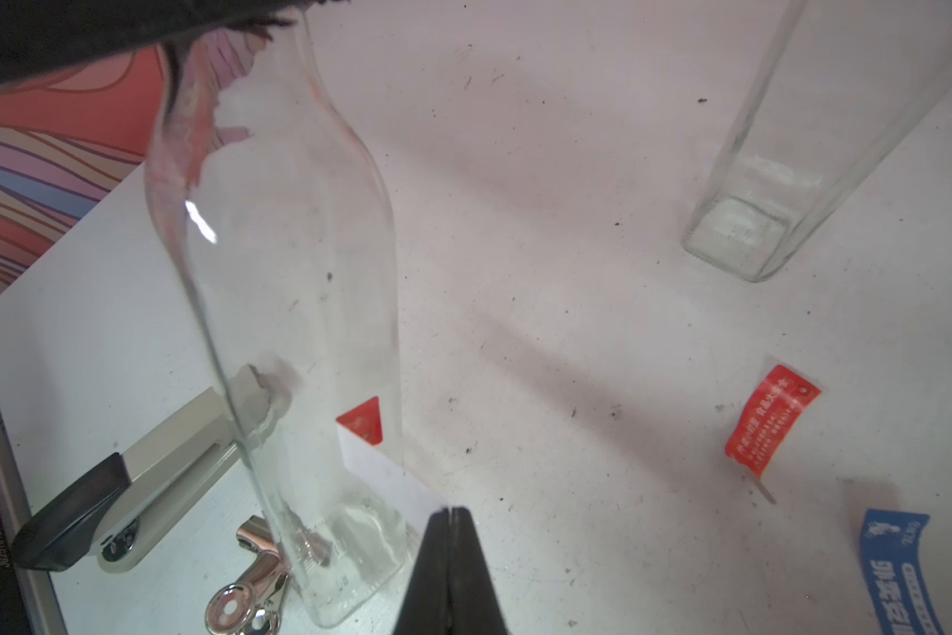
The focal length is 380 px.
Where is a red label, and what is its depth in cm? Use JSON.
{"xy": [783, 397], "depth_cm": 19.9}
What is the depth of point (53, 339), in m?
0.363
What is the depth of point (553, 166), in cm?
30.7
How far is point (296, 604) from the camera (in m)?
0.217
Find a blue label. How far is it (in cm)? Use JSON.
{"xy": [891, 532], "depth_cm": 16.9}
